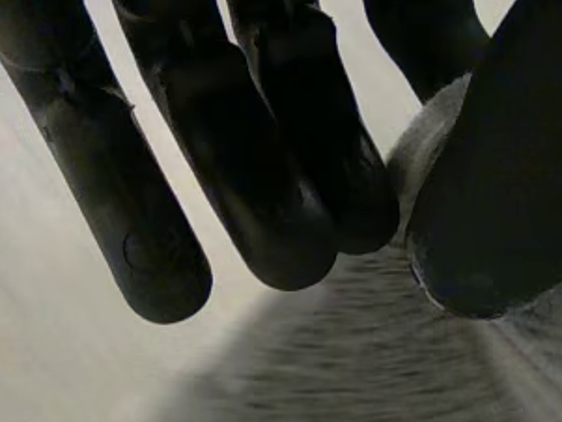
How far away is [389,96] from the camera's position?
698 mm

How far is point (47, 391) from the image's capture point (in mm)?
571

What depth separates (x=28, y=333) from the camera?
1.958ft

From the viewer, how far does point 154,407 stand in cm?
55.7

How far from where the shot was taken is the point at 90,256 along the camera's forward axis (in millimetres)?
626

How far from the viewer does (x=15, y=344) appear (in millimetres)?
593

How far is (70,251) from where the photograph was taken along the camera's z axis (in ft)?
2.07

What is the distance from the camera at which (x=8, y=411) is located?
565 mm

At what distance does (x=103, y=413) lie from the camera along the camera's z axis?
55.8 cm
